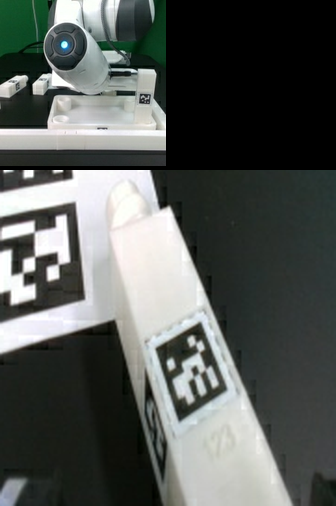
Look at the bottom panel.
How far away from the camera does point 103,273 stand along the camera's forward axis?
0.163 m

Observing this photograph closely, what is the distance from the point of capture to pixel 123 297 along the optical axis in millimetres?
123

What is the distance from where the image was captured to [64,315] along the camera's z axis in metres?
0.150

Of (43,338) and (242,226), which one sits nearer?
(43,338)

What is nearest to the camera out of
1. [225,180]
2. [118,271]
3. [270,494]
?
[270,494]

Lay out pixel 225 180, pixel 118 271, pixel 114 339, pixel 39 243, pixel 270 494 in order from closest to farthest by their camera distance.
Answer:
pixel 270 494 → pixel 118 271 → pixel 114 339 → pixel 39 243 → pixel 225 180

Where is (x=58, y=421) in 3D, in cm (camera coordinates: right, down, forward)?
(-4.8, 2.0, 12.8)

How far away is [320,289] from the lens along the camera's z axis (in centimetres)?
17.0

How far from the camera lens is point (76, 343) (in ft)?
0.473

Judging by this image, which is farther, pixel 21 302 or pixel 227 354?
pixel 21 302

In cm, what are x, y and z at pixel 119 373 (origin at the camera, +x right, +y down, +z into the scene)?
(-2.3, 0.9, 13.9)

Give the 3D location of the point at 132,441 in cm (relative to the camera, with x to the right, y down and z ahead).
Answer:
(-1.5, 2.5, 12.6)

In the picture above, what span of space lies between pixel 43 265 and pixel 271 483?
132 millimetres

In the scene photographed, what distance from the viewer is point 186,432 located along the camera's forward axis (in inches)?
3.78

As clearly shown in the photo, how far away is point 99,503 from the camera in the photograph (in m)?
0.116

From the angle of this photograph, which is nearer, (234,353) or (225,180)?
(234,353)

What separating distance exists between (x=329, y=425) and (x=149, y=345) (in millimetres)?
89

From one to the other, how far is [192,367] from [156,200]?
0.337ft

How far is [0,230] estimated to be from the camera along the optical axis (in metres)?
0.170

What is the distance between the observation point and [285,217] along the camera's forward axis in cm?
19.3

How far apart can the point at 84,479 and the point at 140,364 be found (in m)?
0.035

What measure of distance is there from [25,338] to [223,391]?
0.322 feet
